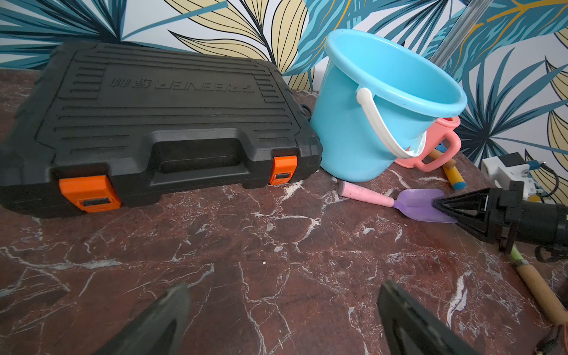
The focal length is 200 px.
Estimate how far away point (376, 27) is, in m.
0.540
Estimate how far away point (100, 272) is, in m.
0.212
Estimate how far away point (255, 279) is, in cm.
24.5
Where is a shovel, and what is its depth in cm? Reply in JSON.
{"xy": [413, 202], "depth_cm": 37.1}
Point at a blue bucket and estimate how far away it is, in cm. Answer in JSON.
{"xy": [385, 93], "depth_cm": 22.7}
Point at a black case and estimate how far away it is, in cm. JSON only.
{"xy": [168, 121], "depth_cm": 25.9}
